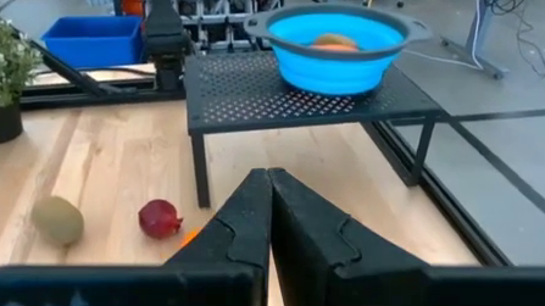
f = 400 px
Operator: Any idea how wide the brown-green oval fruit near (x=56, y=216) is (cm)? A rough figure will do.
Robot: 7 cm
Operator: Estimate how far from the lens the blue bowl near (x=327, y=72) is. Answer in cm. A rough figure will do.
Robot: 48 cm
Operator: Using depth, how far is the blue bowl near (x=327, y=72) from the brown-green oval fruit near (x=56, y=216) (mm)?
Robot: 373 mm
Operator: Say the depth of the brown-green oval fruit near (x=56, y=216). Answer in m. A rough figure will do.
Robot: 0.48 m
